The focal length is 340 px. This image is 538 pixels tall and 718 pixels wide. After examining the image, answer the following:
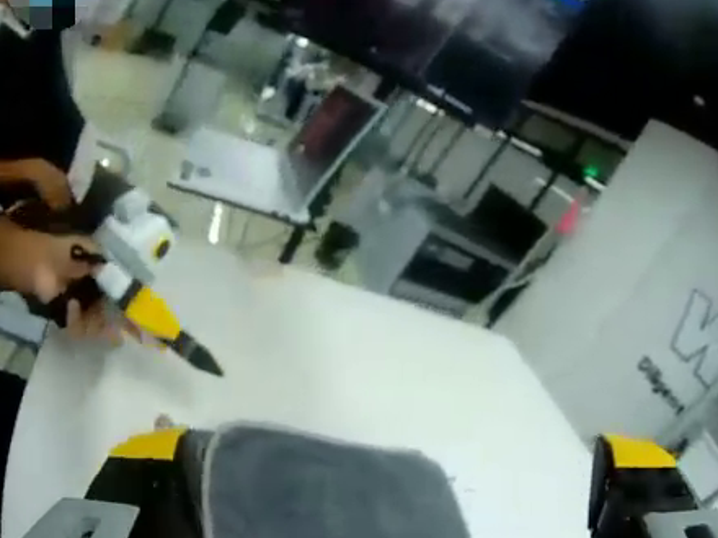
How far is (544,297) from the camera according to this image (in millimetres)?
2574

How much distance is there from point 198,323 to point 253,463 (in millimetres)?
233

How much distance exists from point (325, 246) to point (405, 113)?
434.9 centimetres

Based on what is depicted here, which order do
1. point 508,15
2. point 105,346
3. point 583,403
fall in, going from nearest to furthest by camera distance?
point 105,346 → point 508,15 → point 583,403

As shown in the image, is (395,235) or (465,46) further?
(395,235)

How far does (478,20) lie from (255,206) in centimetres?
50.3

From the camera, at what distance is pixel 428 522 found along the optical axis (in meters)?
0.342

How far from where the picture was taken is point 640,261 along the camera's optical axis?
1.971 m

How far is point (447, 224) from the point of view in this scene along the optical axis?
2343 millimetres

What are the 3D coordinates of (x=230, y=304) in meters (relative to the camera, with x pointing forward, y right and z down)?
(0.539, -0.211, 0.056)

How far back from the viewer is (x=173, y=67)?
3434 mm

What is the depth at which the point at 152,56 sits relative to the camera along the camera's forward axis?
3312mm

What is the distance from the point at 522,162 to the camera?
3673 mm

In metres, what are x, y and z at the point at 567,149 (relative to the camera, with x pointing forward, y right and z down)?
(3.194, 2.291, -1.373)

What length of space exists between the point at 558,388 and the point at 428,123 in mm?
4562

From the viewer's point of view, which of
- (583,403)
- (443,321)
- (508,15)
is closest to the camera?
(508,15)

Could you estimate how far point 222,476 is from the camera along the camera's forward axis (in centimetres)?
27.4

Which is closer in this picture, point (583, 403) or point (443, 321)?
point (443, 321)

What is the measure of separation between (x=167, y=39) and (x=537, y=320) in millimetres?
5282

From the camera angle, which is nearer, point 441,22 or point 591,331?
point 441,22

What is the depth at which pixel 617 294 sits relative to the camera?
6.818 feet

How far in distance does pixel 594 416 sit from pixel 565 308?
2.962 feet

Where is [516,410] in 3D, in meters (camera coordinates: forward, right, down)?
(0.732, 0.381, 0.345)
